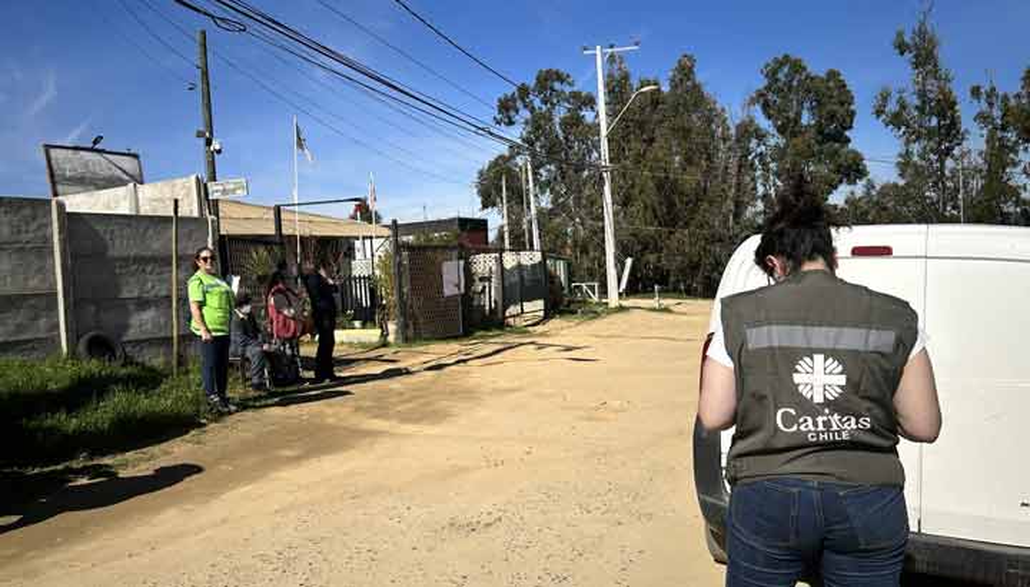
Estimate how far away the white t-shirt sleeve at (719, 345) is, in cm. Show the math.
Edges: (717, 321), (730, 368)
Real span ≈ 14.0 cm
Span in pixels = √((730 − 717)² + (368 − 321)²) = 49 px
Focal length ≈ 730 px
Depth = focal length × real span / span in pixels = 730 × 14.0 / 49 = 208.6 cm
